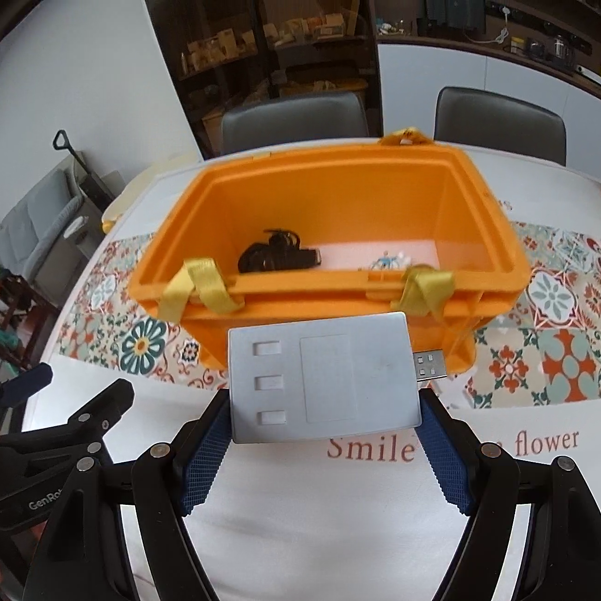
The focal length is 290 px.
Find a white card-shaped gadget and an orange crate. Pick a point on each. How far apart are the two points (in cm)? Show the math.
White card-shaped gadget: pixel (323, 377), depth: about 10.9 cm
Orange crate: pixel (330, 259), depth: about 35.1 cm
Gap across the image: about 9.7 cm
Depth gap = 35.1 - 10.9 = 24.2 cm
Distance = sqrt(gap across the image^2 + depth gap^2) = sqrt(9.7^2 + 24.2^2) = 26.1 cm
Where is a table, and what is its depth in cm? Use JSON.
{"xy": [321, 532], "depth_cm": 20.2}
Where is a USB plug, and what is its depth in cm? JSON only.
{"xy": [432, 365], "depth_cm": 11.9}
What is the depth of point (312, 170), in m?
0.27
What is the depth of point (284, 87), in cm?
95.8
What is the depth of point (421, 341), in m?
0.24
